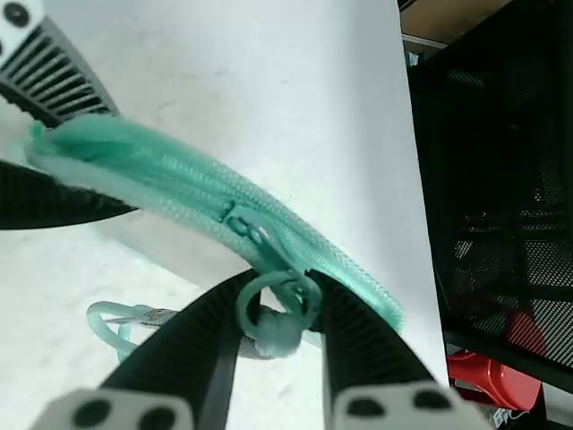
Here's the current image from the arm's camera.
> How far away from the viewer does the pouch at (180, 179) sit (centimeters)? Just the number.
12.3
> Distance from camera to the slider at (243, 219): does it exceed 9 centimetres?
Yep
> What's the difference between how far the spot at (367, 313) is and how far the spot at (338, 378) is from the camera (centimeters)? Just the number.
2.2
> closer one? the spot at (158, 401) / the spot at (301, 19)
spot at (158, 401)
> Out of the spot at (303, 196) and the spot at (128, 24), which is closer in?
spot at (128, 24)
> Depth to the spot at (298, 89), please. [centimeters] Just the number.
43.9
